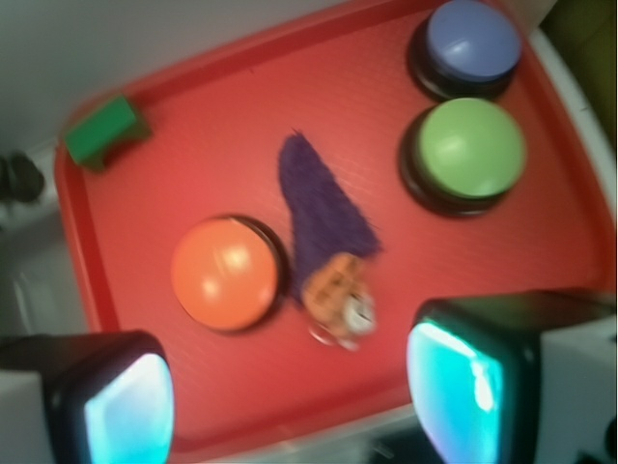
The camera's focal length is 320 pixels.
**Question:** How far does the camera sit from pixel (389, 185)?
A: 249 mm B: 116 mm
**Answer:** A

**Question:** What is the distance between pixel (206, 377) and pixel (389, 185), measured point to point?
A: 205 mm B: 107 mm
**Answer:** A

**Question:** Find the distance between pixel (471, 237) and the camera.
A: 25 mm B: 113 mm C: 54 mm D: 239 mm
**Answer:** D

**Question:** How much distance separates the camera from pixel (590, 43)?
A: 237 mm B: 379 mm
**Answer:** A

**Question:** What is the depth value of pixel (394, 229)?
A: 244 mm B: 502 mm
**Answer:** A

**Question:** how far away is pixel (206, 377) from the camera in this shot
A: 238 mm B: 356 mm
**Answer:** A

